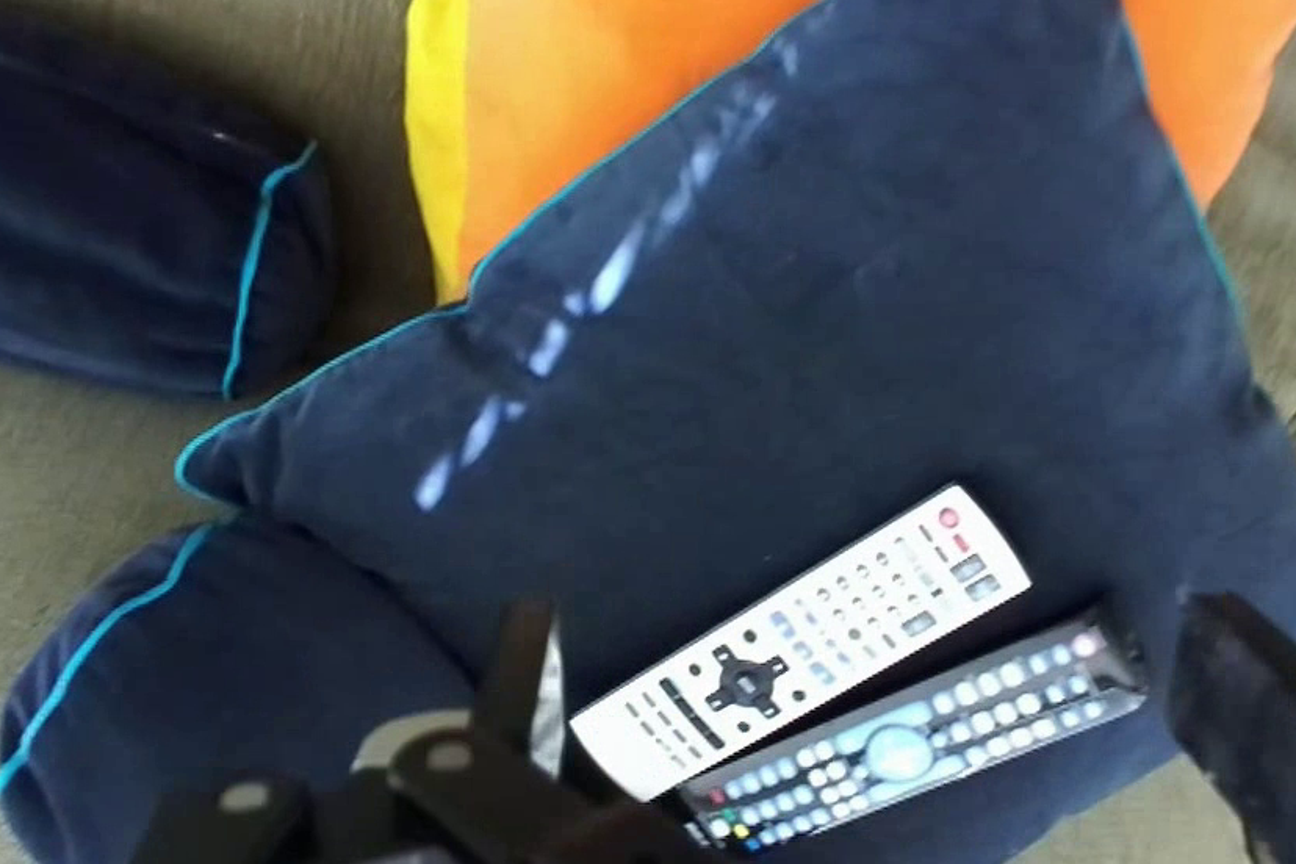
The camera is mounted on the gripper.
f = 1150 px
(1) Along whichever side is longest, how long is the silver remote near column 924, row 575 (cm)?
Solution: roughly 18.7 centimeters
